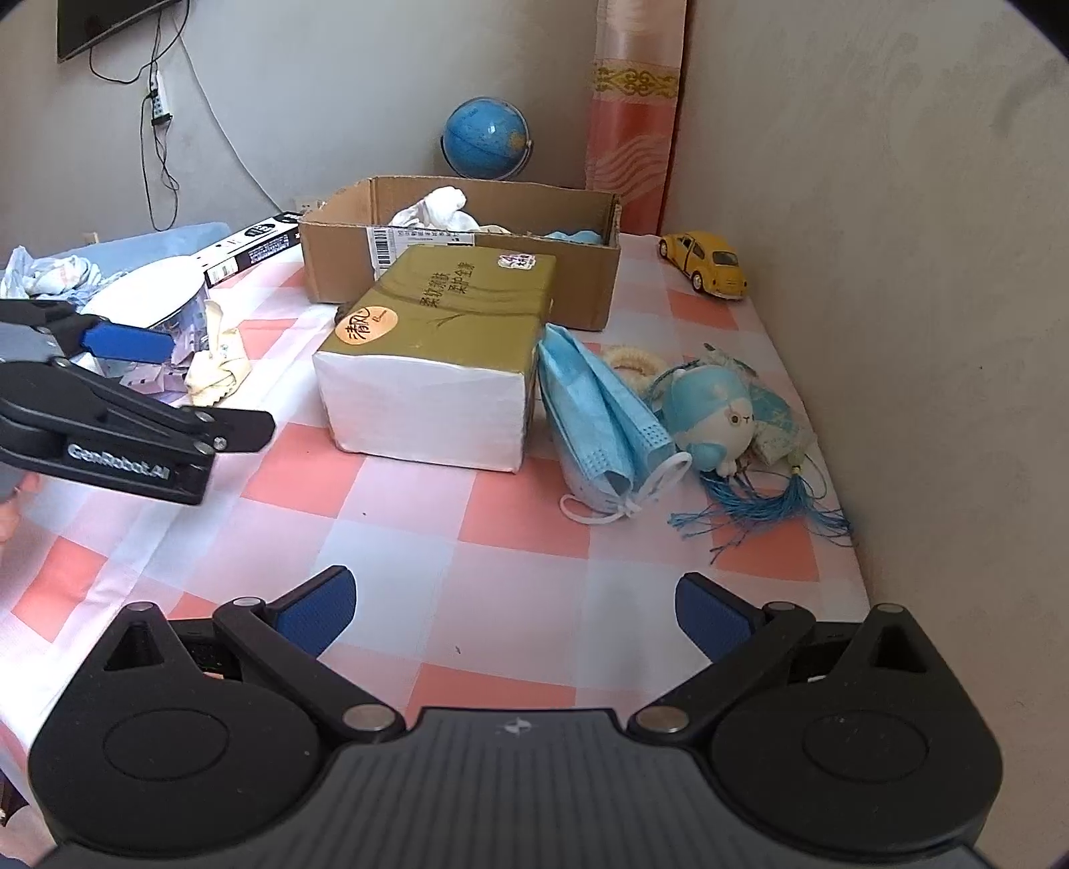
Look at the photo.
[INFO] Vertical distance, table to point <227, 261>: 1.7 cm.
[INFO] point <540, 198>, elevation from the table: 5.9 cm.
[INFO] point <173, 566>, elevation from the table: 0.0 cm.
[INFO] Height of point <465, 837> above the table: 11.9 cm.
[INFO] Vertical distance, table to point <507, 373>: 5.6 cm.
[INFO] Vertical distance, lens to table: 17.1 cm.
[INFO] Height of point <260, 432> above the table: 4.1 cm.
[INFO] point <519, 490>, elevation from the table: 0.0 cm.
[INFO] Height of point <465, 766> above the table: 11.4 cm.
